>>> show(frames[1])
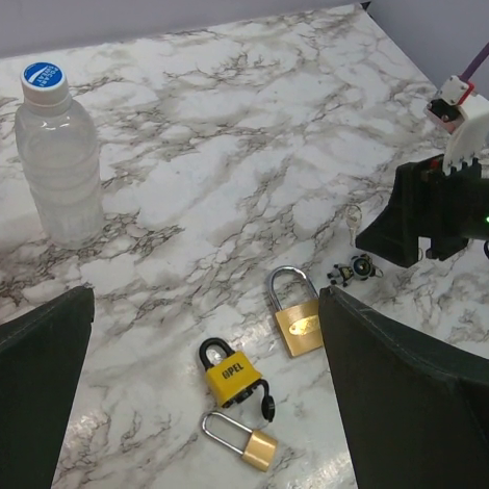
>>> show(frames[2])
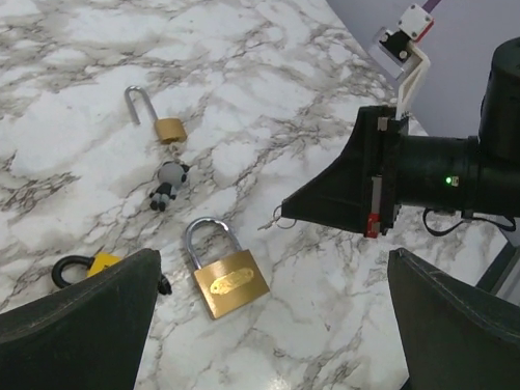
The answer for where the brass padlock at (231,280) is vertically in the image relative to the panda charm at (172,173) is down.
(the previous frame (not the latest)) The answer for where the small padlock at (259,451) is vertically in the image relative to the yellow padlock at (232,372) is down.
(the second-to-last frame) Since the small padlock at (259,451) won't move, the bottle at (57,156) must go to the right in the image to meet it.
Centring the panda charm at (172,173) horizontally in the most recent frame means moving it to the right.
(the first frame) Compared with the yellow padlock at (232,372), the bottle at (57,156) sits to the left in the photo.
